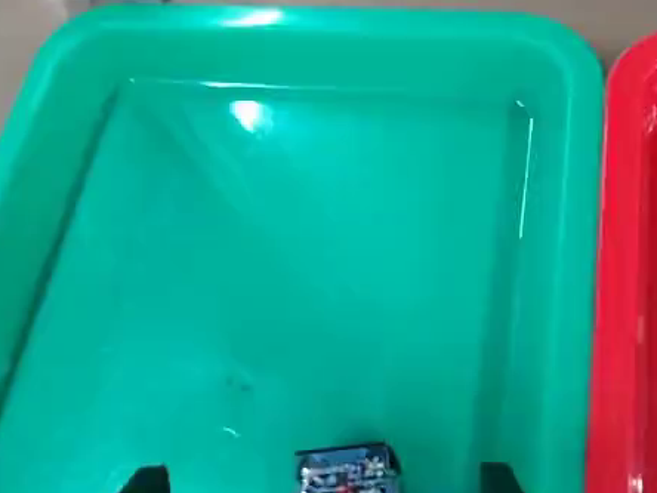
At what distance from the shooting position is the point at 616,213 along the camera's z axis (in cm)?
20.4

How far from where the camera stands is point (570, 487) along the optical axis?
0.567ft

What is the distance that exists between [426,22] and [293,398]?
171 millimetres

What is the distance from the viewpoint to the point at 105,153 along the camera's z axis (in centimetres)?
29.8

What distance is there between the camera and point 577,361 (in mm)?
187

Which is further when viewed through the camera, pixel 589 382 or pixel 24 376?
pixel 24 376

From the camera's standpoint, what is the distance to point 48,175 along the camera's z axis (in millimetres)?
281

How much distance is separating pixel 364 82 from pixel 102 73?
134 millimetres

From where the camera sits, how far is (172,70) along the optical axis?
11.82 inches

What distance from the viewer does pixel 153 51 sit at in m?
0.294

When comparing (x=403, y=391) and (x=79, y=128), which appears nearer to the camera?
(x=403, y=391)

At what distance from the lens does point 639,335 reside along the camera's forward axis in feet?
0.687

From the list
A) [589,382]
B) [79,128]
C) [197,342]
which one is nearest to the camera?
[589,382]

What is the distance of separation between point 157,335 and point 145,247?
4.4 centimetres

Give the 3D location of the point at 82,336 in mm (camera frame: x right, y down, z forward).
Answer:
(-110, 40, 260)

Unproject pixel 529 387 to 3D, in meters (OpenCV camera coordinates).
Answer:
(0.071, 0.050, 0.197)

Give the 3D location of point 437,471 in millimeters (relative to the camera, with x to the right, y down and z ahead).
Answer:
(41, 84, 207)

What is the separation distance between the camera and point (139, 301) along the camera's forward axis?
0.856 feet

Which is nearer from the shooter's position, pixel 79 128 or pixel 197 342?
pixel 197 342

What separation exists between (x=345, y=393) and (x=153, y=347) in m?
0.087

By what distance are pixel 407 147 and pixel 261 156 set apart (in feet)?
0.229

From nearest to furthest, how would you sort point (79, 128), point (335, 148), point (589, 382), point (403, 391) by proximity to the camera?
point (589, 382)
point (403, 391)
point (335, 148)
point (79, 128)

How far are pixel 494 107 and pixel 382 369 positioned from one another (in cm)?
13.0
